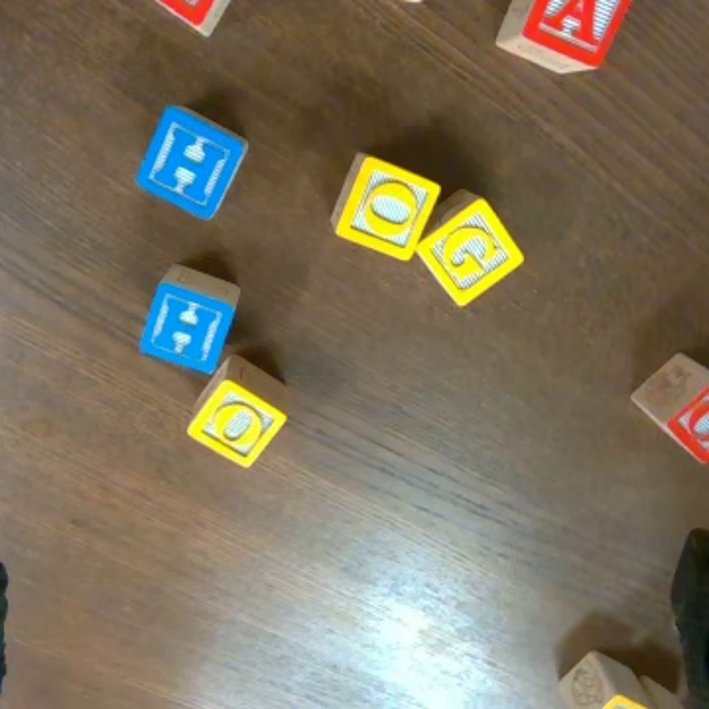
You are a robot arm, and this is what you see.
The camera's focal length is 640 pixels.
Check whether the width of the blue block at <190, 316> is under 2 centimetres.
No

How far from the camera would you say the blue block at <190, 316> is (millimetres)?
244 millimetres or so.

